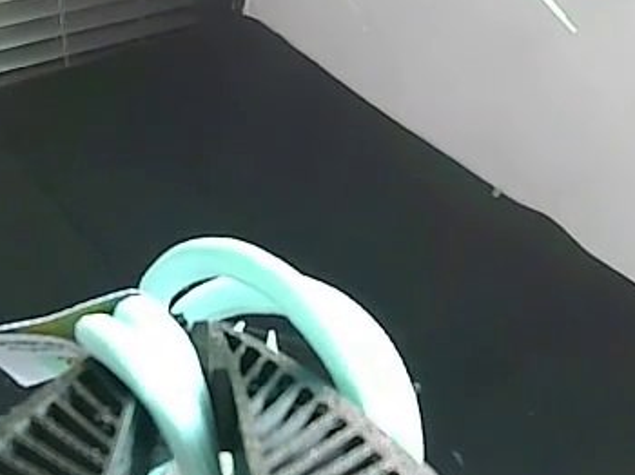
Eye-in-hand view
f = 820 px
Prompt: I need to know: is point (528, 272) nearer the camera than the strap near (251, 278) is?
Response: Nope.

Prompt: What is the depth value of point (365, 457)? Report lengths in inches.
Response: 4.1 in.

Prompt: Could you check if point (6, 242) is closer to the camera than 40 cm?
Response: Nope.

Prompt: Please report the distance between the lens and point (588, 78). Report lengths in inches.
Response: 21.7 in.

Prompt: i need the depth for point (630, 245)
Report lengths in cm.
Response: 57.9 cm.

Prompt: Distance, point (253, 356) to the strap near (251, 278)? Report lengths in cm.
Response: 1.3 cm.

